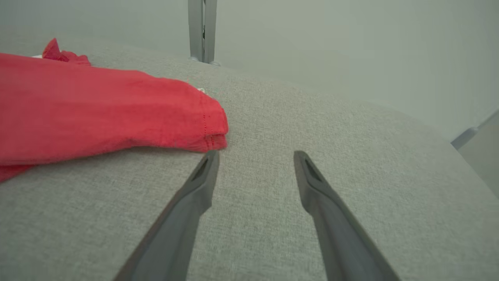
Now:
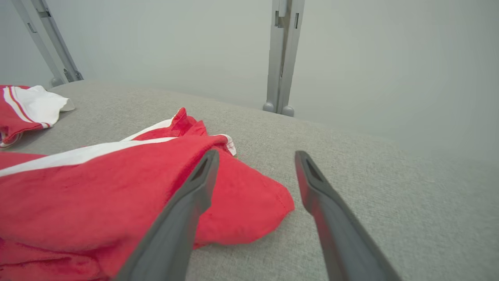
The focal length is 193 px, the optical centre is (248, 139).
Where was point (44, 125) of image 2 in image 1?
out of view
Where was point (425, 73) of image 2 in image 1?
[336, 29]
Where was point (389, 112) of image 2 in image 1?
[307, 68]
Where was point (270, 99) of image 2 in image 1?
[194, 55]
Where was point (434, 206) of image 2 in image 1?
[316, 130]
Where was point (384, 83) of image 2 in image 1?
[302, 38]
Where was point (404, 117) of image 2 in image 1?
[319, 73]
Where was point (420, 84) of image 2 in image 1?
[331, 40]
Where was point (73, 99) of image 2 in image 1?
out of view
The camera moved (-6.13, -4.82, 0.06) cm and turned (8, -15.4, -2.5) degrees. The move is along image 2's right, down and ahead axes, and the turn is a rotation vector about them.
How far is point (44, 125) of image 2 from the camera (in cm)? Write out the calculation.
Same point in image 1: out of view, so can't triangulate
Estimated depth ≈ 28.4 cm
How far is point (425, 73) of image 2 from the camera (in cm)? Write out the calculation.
Same point in image 1: (336, 29)
Lens distortion: too large to triangulate
Estimated depth ≈ 45.3 cm
